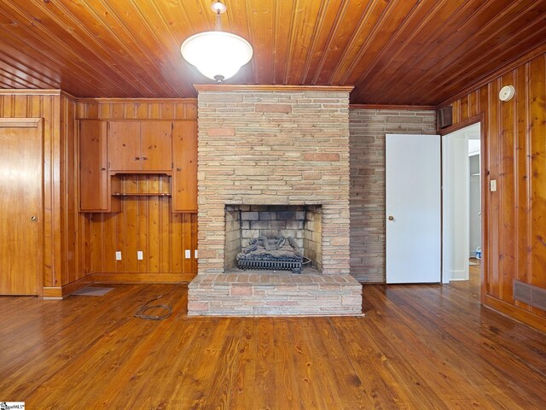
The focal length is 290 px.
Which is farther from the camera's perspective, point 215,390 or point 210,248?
point 210,248

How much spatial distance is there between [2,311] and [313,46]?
395cm

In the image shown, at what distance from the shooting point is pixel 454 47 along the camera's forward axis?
240 centimetres

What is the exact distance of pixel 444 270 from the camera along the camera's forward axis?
12.8 ft

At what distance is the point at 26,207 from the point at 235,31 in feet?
10.4

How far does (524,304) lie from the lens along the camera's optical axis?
264 cm

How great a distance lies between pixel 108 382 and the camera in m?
1.79

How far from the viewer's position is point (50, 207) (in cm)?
336

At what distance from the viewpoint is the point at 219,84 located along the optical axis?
3.03 meters

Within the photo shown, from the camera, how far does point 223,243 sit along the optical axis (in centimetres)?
309

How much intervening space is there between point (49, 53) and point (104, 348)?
253cm

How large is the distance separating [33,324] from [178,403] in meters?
1.96

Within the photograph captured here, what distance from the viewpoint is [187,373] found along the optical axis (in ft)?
6.15

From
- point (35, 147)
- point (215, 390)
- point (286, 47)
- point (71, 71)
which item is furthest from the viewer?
point (35, 147)

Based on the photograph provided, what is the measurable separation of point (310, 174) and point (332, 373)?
189 cm

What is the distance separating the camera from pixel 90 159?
362cm

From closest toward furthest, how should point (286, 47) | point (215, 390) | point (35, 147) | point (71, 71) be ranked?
point (215, 390) < point (286, 47) < point (71, 71) < point (35, 147)

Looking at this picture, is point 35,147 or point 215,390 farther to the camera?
point 35,147

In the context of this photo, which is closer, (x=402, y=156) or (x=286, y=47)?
(x=286, y=47)

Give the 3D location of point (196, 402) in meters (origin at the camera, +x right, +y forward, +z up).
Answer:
(-0.43, 1.61, -1.11)

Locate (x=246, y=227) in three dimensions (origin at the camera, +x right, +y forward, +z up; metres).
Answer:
(-0.33, 3.59, -0.28)

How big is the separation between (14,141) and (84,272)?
1762mm

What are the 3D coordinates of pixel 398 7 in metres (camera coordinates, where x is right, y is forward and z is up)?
(0.84, 1.90, 1.31)
